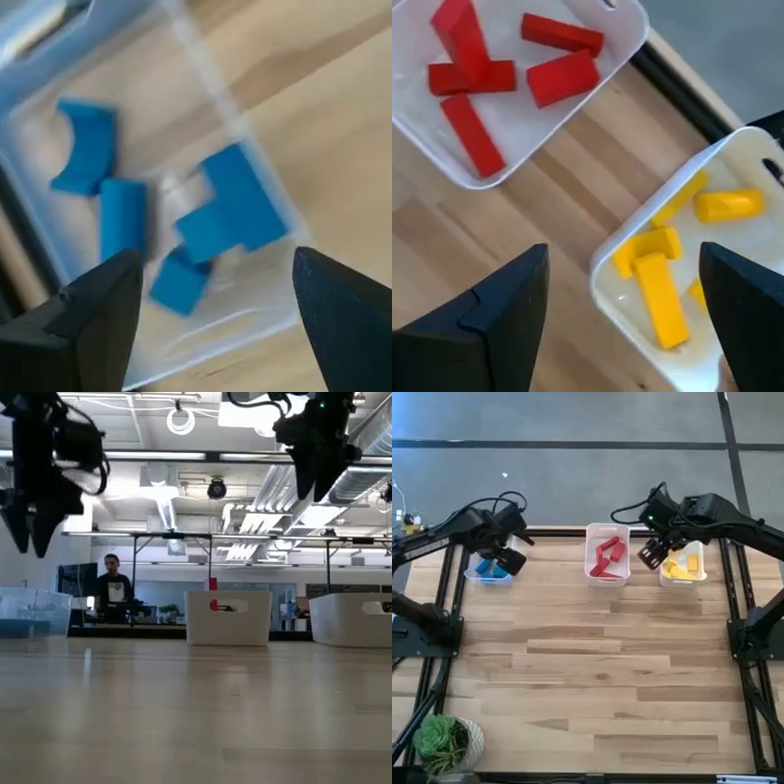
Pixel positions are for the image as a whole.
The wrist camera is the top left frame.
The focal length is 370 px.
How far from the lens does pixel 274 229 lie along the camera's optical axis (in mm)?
213

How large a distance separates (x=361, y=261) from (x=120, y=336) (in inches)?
7.72

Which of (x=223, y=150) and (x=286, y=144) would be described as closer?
(x=223, y=150)

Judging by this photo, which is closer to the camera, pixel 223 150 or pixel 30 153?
pixel 223 150

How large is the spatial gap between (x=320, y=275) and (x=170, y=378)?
0.222 m

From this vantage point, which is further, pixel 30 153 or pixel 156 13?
pixel 30 153

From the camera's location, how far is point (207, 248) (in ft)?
0.728

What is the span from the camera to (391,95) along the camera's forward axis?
0.735 ft

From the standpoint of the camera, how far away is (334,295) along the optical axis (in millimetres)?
83

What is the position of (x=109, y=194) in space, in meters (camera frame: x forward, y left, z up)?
(0.238, 0.055, 0.001)

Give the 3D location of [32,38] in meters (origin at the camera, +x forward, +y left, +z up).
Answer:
(0.240, 0.106, 0.103)

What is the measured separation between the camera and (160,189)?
0.260 meters

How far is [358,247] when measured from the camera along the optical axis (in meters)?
0.235

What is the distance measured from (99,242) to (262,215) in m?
0.111

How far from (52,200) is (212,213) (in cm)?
13.3

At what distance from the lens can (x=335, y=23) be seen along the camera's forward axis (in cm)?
22.8

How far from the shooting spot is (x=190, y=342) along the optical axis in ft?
0.872

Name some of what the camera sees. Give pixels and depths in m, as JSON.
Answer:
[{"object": "blue blocks", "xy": [228, 209], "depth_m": 0.221}]
